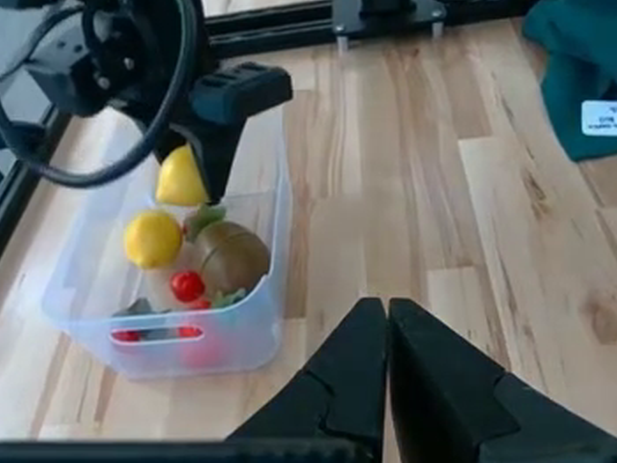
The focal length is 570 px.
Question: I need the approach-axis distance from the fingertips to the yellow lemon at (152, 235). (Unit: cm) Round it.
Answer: It's 30cm.

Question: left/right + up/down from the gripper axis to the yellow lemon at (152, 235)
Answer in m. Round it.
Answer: The gripper should go 0.15m left and 0.09m down.

